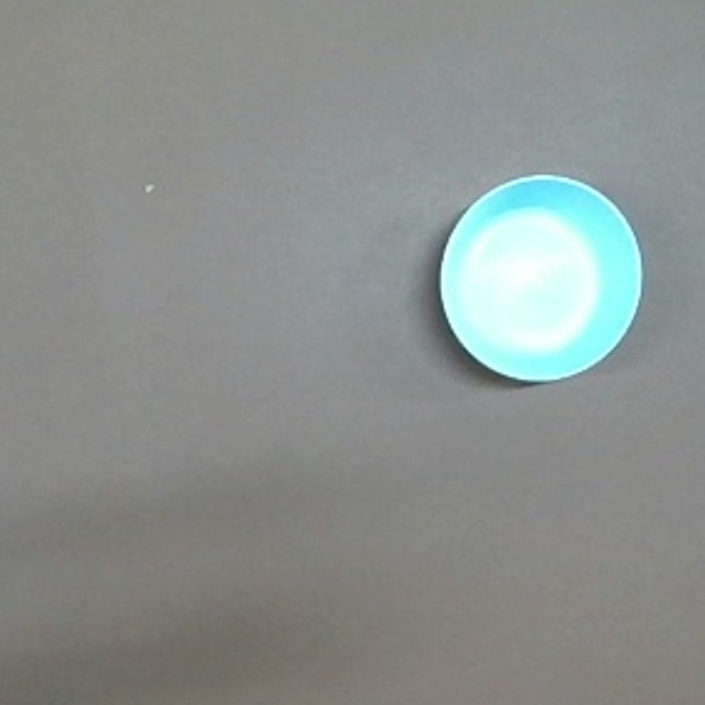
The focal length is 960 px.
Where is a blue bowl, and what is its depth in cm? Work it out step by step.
Pixel: (541, 272)
Endpoints: (541, 176), (541, 380)
Size in pixels = 380 - 176 = 204 px
Physical size: about 12.2 cm
Distance from the camera = focal length * physical size / size in pixels = 960 * 12.2 / 204 = 57.4 cm
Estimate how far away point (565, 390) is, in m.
0.613
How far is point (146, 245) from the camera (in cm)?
59.8
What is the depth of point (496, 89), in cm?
58.6
